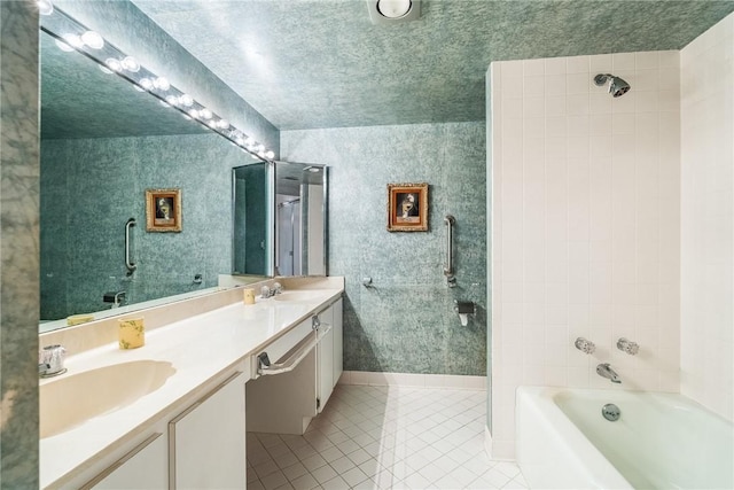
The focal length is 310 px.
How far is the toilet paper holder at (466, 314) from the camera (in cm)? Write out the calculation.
Edge pixels: (465, 299), (465, 327)
Actual size ≈ 21.7 cm
Apparent size = 327 - 299 = 28 px
Distance = focal length * actual size / apparent size = 310 * 21.7 / 28 = 240.2 cm
